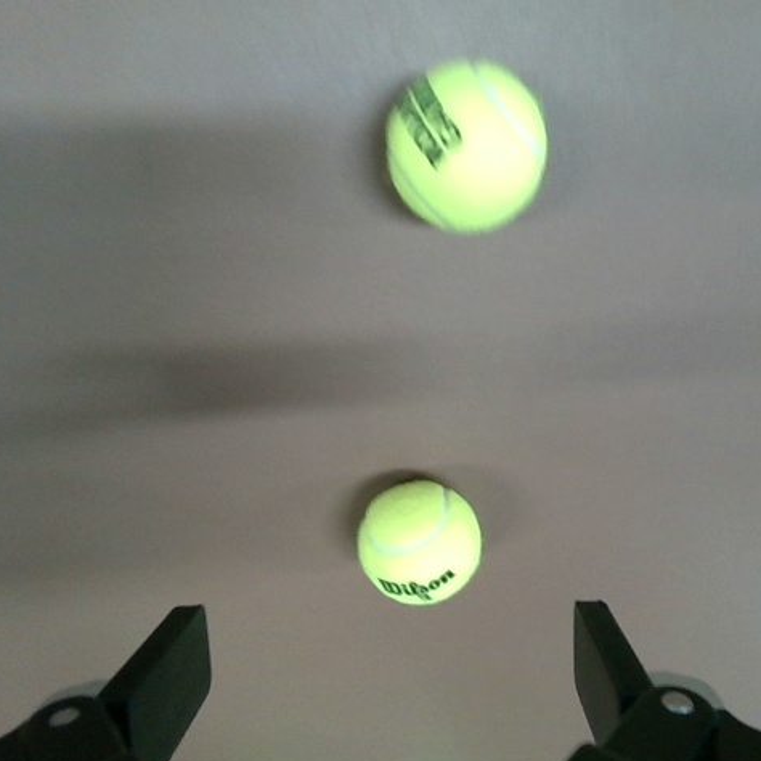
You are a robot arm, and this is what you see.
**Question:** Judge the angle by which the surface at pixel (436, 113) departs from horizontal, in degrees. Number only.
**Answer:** 42

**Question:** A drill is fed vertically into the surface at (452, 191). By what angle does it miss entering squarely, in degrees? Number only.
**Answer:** 24

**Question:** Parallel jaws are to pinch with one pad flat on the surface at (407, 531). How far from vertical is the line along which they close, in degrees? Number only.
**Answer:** 50

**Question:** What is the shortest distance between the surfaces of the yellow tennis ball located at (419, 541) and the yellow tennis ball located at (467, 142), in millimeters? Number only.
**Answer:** 142

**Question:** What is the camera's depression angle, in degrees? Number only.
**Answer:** 65

